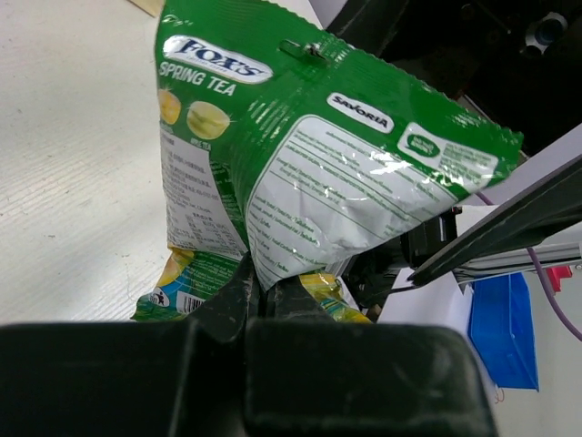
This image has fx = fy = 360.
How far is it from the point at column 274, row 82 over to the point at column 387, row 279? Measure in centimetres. 53.1 cm
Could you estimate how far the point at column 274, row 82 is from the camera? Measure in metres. 0.100 m
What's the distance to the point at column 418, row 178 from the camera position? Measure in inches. 3.6 in
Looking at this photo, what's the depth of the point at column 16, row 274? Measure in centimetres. 24.8 cm
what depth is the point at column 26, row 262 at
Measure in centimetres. 25.3 cm
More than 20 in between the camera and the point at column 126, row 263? no
